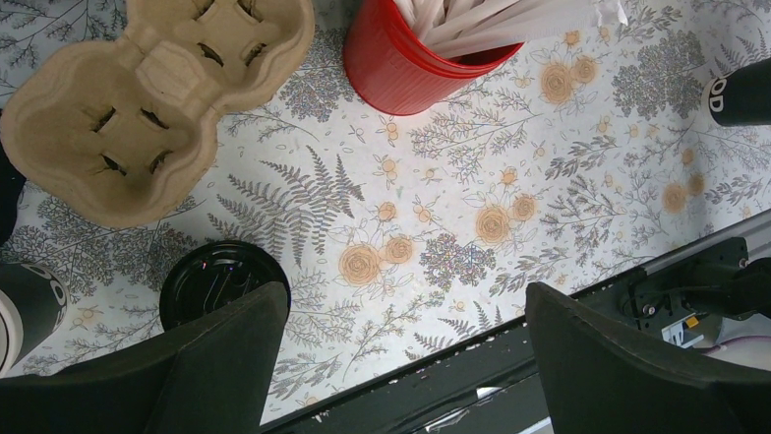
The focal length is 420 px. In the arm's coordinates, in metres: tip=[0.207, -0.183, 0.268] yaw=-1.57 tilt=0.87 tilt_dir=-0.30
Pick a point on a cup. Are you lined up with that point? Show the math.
Cup: pixel (30, 292)
Going straight down, the gripper lands at: (317, 237)
Gap right in the image ~ -0.196 m
Gap up in the image ~ -0.031 m
Image right, in the arm's axes = (cos(yaw), sin(yaw)) = (cos(-1.57), sin(-1.57)) = (0.001, -1.000)
Image up, in the arm's axes = (-sin(yaw), cos(yaw)) = (1.000, 0.001)
Move = gap right * image right + gap up * image up = -0.196 * (0.001, -1.000) + (-0.031) * (1.000, 0.001) = (-0.031, 0.196) m
Target = tip + move = (0.207, -0.183) + (-0.031, 0.196) = (0.176, 0.013) m
Distance to move = sqrt((-0.031)**2 + 0.196**2) = 0.198 m
Lined up (within 0.02 m)? 0.198 >= 0.02, so no
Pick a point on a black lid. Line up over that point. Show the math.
Black lid: pixel (228, 268)
Going straight down, the gripper lands at: (317, 237)
Gap right in the image ~ -0.074 m
Gap up in the image ~ -0.019 m
Image right, in the arm's axes = (cos(yaw), sin(yaw)) = (cos(-1.57), sin(-1.57)) = (0.001, -1.000)
Image up, in the arm's axes = (-sin(yaw), cos(yaw)) = (1.000, 0.001)
Move = gap right * image right + gap up * image up = -0.074 * (0.001, -1.000) + (-0.019) * (1.000, 0.001) = (-0.019, 0.074) m
Target = tip + move = (0.207, -0.183) + (-0.019, 0.074) = (0.188, -0.109) m
Distance to move = sqrt((-0.019)**2 + 0.074**2) = 0.076 m
Lined up before the move (within 0.02 m)? 0.076 >= 0.02, so no
